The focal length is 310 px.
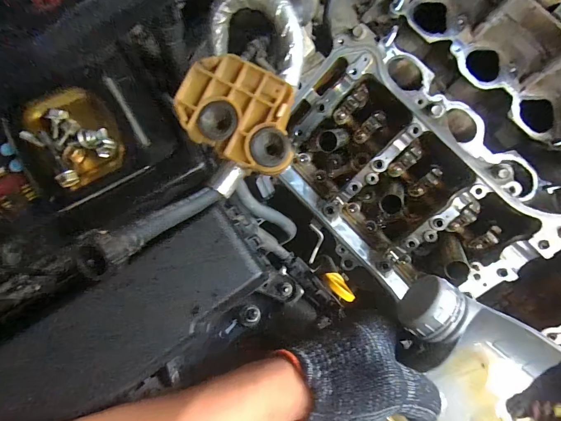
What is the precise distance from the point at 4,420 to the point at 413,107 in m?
0.454

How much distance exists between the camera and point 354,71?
39.1 cm

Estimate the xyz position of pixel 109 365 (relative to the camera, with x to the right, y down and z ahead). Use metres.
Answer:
(-0.114, 0.103, 0.208)

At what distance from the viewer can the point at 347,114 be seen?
42.8cm

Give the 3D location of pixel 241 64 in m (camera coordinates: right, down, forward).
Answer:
(-0.026, -0.097, 0.208)

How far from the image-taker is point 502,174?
355mm

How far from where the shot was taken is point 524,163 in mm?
435

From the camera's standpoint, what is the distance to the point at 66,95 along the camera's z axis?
19.9 centimetres

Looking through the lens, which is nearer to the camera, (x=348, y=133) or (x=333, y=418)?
(x=333, y=418)

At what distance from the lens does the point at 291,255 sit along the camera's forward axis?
1.155 feet

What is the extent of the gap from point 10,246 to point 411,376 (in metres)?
0.271

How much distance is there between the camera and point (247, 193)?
306 millimetres

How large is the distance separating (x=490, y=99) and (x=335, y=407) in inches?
20.30

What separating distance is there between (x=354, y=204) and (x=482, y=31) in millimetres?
313

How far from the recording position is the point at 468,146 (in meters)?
0.449

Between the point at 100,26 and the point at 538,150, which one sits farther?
the point at 538,150

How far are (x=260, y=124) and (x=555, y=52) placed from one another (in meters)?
0.468

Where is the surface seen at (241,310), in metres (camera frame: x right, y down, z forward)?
(-0.039, 0.099, 0.312)

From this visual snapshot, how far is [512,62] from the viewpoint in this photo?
46.4 centimetres

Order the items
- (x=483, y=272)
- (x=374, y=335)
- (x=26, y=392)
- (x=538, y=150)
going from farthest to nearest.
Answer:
(x=538, y=150), (x=483, y=272), (x=374, y=335), (x=26, y=392)

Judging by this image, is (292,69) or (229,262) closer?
(229,262)

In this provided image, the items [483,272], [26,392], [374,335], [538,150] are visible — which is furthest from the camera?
[538,150]

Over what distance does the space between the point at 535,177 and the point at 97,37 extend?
0.532 m
